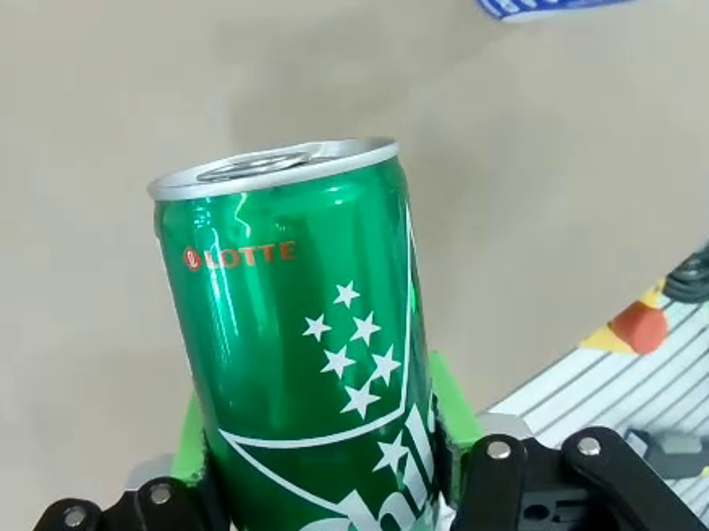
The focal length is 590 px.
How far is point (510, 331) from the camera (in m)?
0.332
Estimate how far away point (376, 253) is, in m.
0.100
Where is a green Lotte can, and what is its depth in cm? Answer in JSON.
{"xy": [288, 248], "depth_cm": 9.5}
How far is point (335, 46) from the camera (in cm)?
28.8
